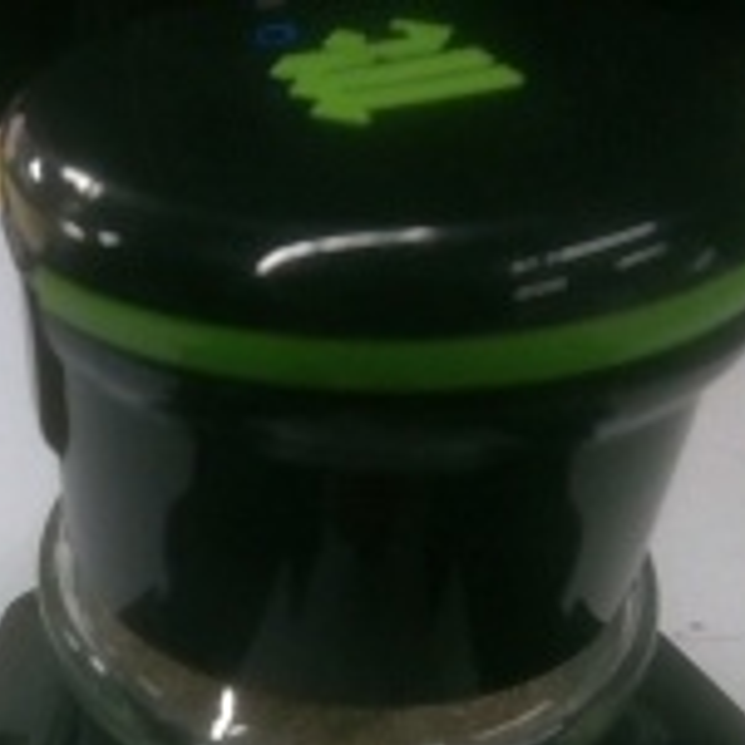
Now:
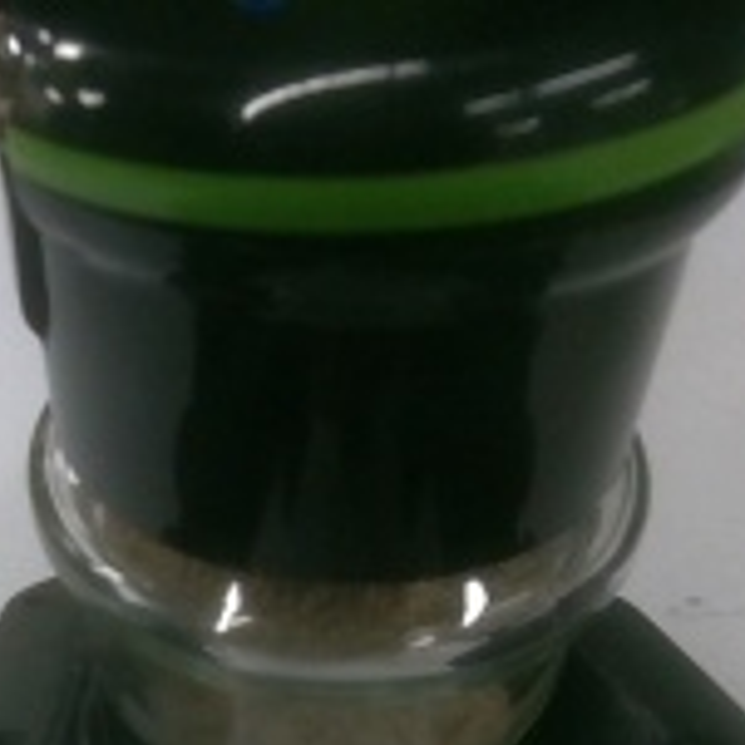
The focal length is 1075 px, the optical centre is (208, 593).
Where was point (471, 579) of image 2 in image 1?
moved
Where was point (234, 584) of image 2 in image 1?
moved
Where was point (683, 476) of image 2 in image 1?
[691, 512]
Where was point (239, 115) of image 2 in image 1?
moved
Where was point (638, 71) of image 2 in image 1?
on the gripper
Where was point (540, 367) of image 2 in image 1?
on the gripper
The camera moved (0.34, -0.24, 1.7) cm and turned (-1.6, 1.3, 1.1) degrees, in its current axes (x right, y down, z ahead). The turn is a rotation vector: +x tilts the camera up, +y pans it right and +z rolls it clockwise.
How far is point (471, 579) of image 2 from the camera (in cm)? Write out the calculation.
Same point in image 1: it moved, so can't triangulate
Depth: about 5.7 cm
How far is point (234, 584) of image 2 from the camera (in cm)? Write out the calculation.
Same point in image 1: it moved, so can't triangulate
Depth: about 5.8 cm
